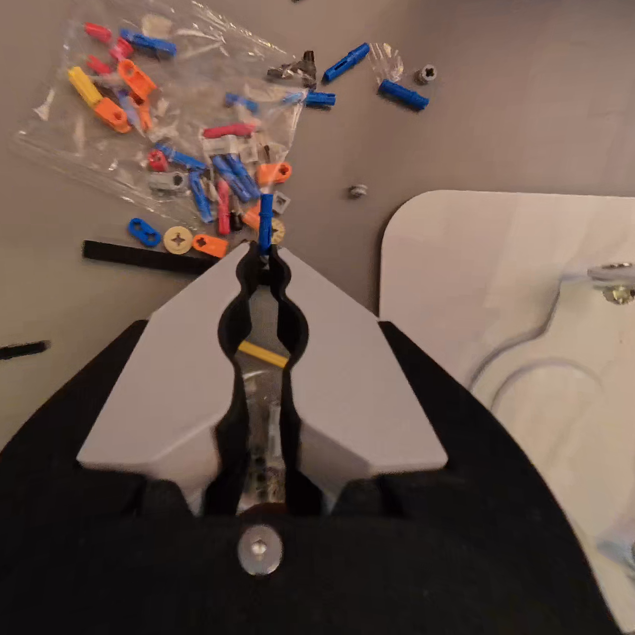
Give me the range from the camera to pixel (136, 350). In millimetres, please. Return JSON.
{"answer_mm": 82}

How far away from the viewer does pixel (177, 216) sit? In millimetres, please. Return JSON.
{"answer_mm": 167}

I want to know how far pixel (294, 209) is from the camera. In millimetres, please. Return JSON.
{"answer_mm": 180}

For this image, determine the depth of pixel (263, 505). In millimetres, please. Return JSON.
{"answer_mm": 187}

